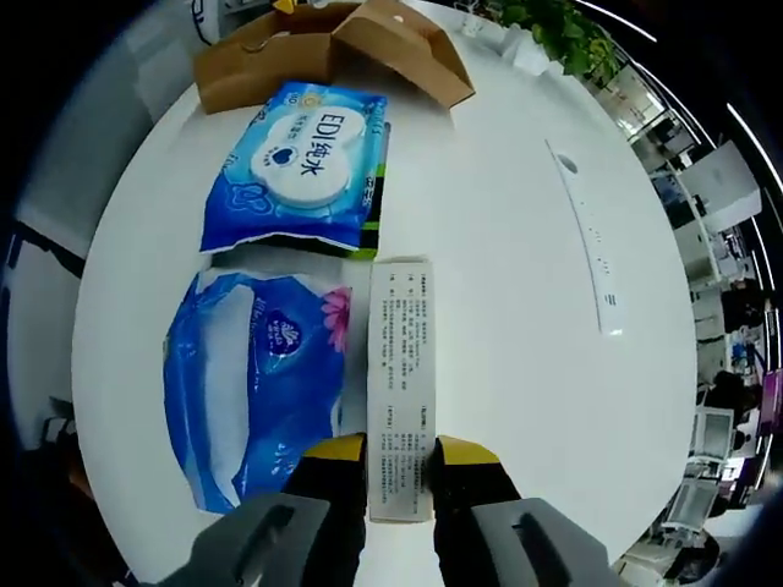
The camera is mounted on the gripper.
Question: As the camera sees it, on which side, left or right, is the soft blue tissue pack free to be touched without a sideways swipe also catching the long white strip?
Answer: left

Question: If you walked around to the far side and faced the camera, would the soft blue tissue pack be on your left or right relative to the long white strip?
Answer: right

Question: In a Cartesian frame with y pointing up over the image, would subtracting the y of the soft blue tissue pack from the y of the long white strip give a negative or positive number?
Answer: positive

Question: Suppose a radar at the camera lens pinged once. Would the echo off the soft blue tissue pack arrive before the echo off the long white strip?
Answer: yes

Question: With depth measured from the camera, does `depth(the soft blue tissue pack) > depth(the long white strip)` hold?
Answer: no

